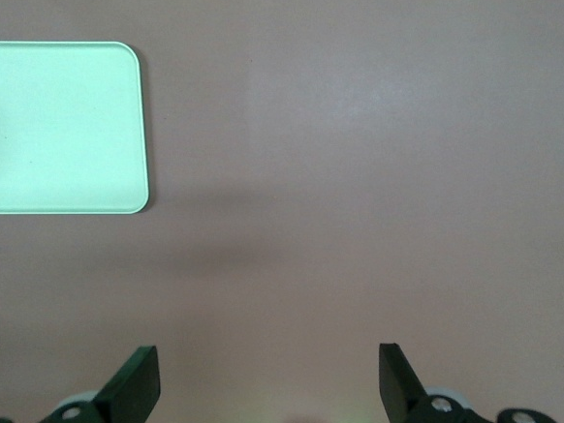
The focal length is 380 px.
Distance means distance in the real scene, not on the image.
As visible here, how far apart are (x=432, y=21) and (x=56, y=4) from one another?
57.0 cm

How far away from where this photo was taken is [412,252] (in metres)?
0.630

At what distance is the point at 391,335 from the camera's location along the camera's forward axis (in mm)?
659

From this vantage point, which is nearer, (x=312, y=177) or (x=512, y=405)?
(x=312, y=177)

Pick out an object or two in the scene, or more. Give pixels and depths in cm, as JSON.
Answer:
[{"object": "tray", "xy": [60, 125], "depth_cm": 60.4}]

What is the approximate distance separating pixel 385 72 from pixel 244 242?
0.355m

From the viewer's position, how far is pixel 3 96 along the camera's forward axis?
597 millimetres

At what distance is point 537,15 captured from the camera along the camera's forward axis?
0.555 metres

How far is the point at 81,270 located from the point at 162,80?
1.147ft

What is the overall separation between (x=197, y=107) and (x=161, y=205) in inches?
6.71

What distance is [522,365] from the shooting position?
665mm

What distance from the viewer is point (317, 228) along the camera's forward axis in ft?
2.058

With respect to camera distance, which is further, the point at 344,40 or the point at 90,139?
the point at 90,139

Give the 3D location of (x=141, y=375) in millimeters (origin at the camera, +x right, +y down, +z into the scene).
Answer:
(-50, 58, 133)

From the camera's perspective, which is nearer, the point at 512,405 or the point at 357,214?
the point at 357,214

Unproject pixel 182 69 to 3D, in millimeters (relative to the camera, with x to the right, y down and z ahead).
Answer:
(-154, -221, 586)

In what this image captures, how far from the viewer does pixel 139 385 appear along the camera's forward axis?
13.2cm

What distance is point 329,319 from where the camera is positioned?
65.7cm
